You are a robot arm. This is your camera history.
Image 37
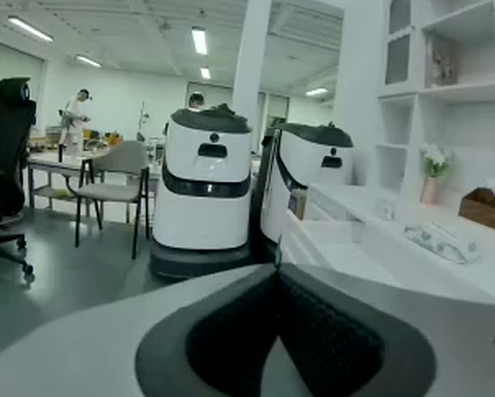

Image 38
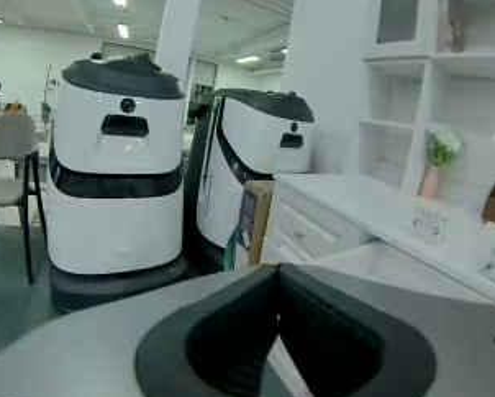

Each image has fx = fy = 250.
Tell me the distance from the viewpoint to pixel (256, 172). about 1.19 m
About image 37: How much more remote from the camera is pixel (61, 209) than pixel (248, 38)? about 0.51 m
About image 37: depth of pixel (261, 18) about 1.85 m
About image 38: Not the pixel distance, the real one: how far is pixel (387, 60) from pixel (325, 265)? about 0.81 m
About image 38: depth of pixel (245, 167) about 1.19 m
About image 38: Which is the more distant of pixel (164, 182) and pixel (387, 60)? pixel (164, 182)
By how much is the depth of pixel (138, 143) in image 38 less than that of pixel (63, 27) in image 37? 2.31 m
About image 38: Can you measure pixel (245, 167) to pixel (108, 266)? about 0.74 m
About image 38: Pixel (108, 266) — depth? about 0.99 m
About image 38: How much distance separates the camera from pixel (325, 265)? about 0.46 m
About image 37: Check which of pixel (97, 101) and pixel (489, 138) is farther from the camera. pixel (97, 101)
